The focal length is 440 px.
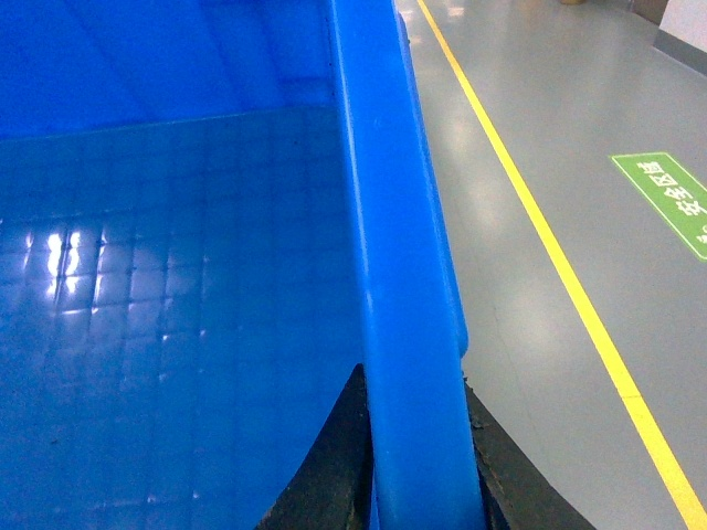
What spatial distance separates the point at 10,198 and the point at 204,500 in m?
0.228

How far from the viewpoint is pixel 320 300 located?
24.2 centimetres

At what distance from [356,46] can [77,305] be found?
0.233 metres

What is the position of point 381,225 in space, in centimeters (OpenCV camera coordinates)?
(0.4, -0.9, 8.0)

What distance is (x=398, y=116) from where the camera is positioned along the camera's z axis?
0.296 feet

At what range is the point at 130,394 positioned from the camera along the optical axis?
0.755 ft

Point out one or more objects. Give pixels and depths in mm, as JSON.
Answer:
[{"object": "green floor marking", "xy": [669, 199], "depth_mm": 1799}]

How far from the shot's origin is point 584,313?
1415 mm

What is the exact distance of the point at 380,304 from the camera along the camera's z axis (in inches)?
2.96

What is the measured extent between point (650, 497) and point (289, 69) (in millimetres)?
1265

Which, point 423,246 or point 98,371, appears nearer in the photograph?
point 423,246

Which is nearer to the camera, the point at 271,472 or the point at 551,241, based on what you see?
the point at 271,472

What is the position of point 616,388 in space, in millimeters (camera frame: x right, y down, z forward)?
(720, 321, 1240)

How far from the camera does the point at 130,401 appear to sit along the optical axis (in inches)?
9.01

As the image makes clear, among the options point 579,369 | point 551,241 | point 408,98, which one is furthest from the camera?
point 551,241

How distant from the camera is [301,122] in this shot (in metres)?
0.286

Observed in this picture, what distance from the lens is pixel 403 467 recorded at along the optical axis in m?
0.068

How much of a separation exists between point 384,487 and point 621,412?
1.366 meters
